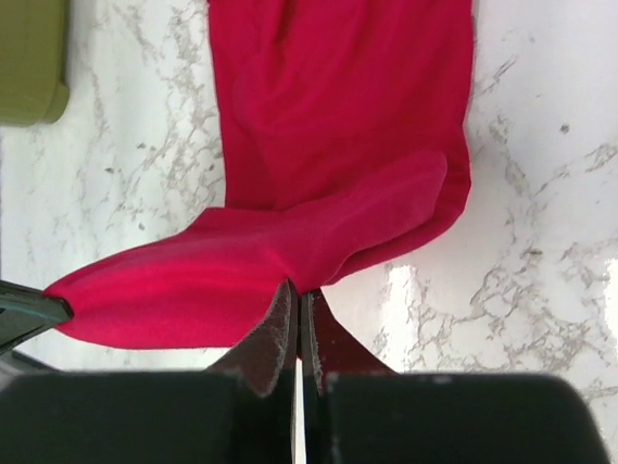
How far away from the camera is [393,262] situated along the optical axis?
0.329m

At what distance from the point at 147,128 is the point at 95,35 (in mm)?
157

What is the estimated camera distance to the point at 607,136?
25.6 cm

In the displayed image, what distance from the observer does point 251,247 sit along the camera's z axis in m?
0.183

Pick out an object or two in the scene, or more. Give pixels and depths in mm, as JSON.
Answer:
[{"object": "shirt", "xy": [341, 91], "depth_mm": 334}]

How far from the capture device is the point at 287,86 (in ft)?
1.167

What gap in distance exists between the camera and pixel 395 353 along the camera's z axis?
33.2cm

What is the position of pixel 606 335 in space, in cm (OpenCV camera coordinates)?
(18.4, 6.4, 26.0)

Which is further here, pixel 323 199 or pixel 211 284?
pixel 323 199

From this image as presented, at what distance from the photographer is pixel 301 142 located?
0.351 metres

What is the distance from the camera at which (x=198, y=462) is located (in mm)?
30

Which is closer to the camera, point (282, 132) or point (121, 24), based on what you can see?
point (282, 132)

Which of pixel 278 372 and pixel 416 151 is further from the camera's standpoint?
pixel 416 151

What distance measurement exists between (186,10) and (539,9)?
330 mm

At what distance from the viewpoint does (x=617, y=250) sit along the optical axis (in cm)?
25.5

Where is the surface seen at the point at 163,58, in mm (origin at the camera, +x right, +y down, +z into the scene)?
(-157, -187, 455)

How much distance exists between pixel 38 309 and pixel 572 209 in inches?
13.35

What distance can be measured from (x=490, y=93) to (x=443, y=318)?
161 mm
